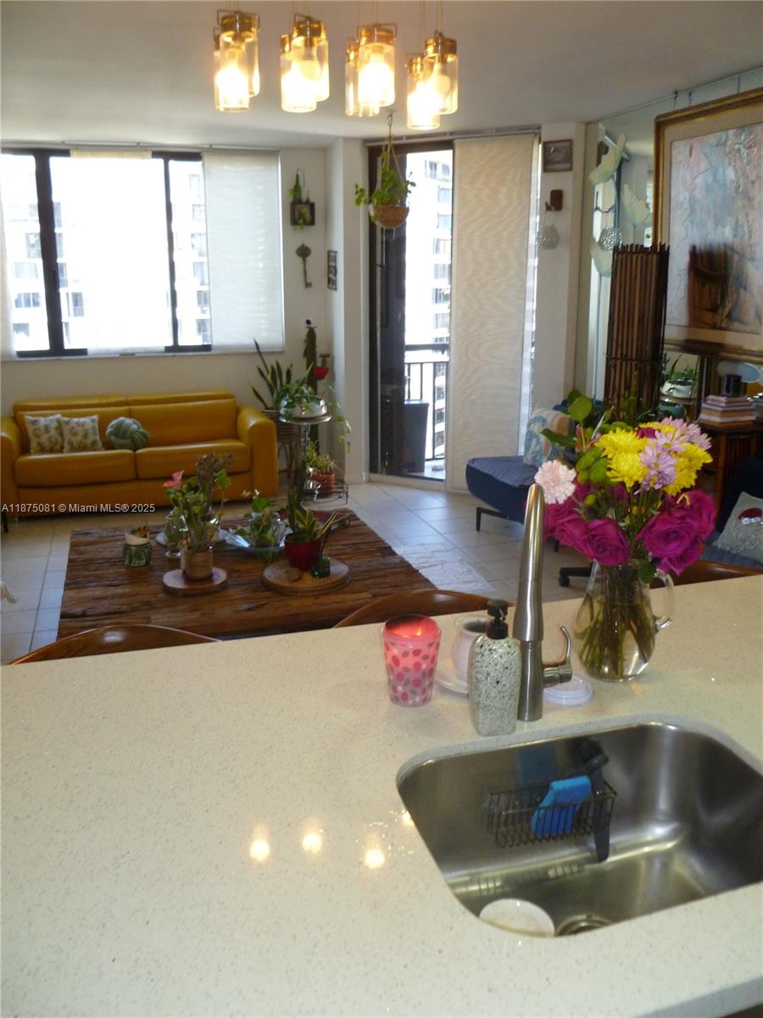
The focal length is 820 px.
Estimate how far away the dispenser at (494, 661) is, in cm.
119.5
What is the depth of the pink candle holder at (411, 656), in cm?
128.8
